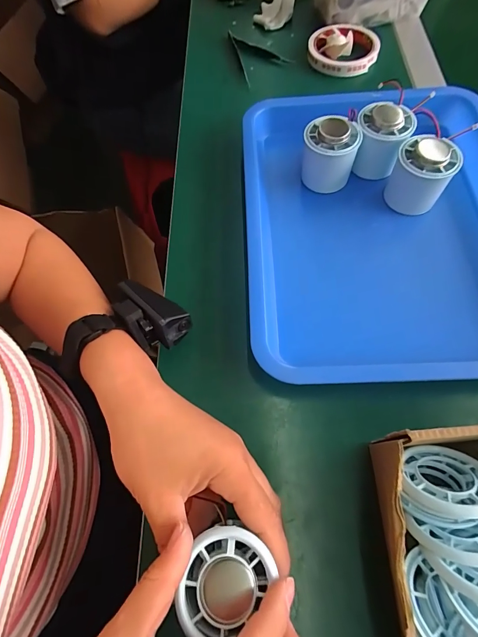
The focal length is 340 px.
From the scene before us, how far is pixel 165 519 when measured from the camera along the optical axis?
0.667 ft

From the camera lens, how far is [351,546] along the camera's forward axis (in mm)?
238

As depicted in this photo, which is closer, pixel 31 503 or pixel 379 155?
pixel 31 503

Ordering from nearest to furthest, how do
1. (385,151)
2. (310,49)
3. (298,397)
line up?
(298,397) → (385,151) → (310,49)

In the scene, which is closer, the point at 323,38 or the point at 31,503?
the point at 31,503

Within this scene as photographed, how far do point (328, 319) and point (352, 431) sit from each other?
17.5 cm

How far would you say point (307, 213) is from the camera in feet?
1.308

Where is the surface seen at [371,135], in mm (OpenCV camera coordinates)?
(130, -180, 334)

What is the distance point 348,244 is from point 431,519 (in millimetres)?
279

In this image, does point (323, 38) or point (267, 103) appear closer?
point (267, 103)

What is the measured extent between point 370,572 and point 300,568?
0.047 m

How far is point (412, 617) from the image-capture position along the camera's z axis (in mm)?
171

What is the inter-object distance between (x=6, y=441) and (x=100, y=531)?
1.246 feet

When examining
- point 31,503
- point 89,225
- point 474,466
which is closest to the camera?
point 31,503

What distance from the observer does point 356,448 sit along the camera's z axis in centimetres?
26.5

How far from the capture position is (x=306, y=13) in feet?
1.694

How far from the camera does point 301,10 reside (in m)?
0.525

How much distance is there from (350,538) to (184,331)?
194 millimetres

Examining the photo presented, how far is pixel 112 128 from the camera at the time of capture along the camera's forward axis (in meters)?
1.112

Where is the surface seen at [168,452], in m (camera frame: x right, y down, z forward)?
(-0.043, 0.081, 0.205)

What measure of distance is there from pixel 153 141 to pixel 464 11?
1.198 meters

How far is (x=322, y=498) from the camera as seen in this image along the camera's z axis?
0.252 metres

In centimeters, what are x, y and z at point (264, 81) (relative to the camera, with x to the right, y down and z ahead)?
(3.6, -32.9, 47.3)
